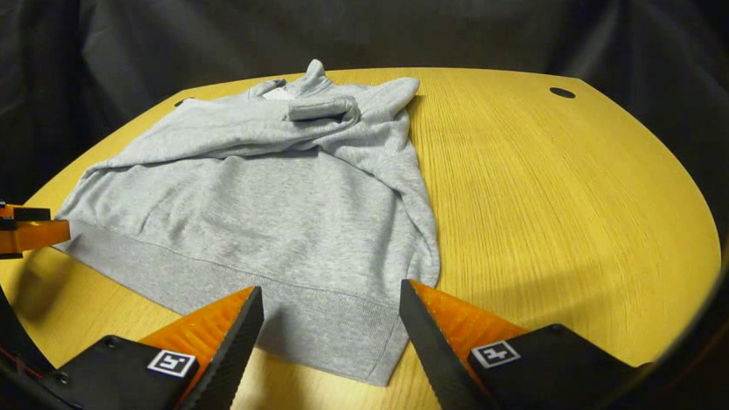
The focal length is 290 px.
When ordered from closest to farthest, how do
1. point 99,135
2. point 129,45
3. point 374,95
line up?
point 374,95
point 129,45
point 99,135

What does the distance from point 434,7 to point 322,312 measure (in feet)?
2.140

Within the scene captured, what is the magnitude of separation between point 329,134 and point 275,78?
46.7 centimetres

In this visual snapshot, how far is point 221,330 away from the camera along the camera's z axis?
0.097m

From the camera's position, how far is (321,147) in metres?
0.291

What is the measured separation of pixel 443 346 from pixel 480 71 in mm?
642

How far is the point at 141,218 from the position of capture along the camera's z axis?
0.218 metres

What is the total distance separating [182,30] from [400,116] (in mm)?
714

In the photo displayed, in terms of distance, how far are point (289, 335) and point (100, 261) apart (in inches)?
8.12

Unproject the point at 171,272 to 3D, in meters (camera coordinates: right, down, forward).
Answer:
(-0.144, 0.066, 0.173)

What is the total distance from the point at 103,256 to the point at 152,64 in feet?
2.653

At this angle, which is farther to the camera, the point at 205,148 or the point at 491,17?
the point at 491,17

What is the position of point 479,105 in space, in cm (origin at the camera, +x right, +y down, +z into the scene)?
(18.0, -16.4, 37.6)

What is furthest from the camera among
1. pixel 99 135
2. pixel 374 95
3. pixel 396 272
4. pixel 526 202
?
pixel 99 135

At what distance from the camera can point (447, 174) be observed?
25.3 centimetres

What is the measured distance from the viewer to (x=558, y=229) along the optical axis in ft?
0.615

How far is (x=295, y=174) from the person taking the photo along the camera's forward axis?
0.269 meters

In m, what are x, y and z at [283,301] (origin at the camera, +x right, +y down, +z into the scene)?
(-0.048, 0.069, 0.160)

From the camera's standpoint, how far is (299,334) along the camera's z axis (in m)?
0.144

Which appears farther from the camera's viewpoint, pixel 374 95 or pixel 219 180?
pixel 374 95

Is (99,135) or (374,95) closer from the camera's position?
(374,95)

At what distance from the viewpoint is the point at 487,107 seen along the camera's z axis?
0.367 meters

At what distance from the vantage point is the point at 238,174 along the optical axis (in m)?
0.274
